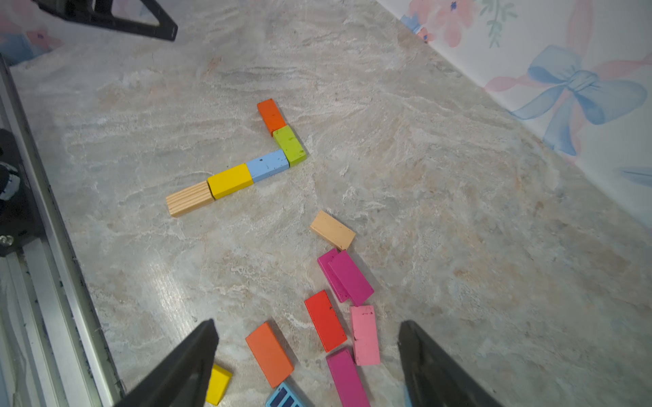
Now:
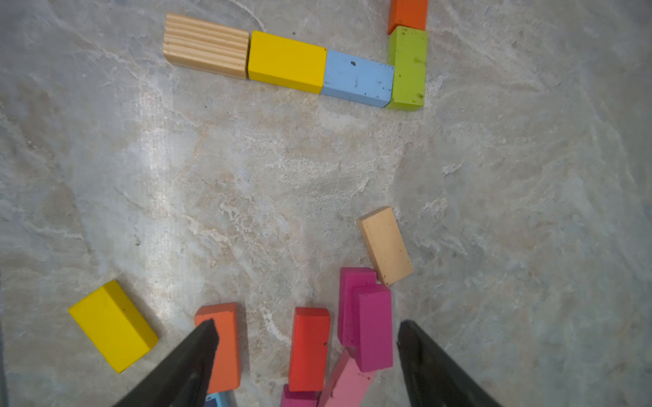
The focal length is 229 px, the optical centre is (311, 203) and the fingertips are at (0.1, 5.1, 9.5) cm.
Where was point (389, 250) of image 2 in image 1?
[332, 230]
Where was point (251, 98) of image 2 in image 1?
[221, 207]
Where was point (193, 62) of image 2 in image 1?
[186, 209]
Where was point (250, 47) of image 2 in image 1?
[209, 186]
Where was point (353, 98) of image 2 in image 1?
[271, 173]
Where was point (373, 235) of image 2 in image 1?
[319, 229]
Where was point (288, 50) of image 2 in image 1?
[228, 175]
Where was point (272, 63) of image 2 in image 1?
[223, 185]
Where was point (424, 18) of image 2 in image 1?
[284, 120]
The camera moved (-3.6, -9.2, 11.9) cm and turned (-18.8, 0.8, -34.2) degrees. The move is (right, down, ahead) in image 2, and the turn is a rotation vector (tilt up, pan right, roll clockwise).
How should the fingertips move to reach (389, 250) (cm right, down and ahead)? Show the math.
Same point in image 1: (332, 230)
Lens distortion: small
With the camera's turn undone = (332, 230) rotated by (18.8, -0.8, 34.2) degrees = (332, 165)
Disparity in y = 165 - 250 = -85 px
Pixels from centre = 165 - 203 = -38 px
Depth = (focal length × move down - pixels from centre × move ahead) / disparity = (229 × (-9.2) - (-38) × 11.9) / (-85) = (-2106.8 - (-452.2)) / (-85) = -1654.6 / (-85) = 19.5 cm
Right of the camera ≈ 6.6 cm
Down from the camera ≈ 3.7 cm
From the fingertips = (right, down, depth) - fingertips = (6.6, 3.7, 19.5) - (0.1, 5.1, 9.5) = (6.5, -1.4, 10.0) cm
Would the fingertips close on that exact spot? no
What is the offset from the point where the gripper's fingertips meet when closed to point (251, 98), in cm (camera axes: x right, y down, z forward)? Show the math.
Same point in image 1: (221, 207)
Lens distortion: small, but non-square pixels can throw off triangulation
Depth by eye ≈ 19.3 cm
Right of the camera ≈ -5.1 cm
Down from the camera ≈ -8.3 cm
From the fingertips = (right, down, depth) - fingertips = (-5.1, -8.3, 19.3) - (0.1, 5.1, 9.5) = (-5.2, -13.4, 9.8) cm
Would the fingertips close on that exact spot? no
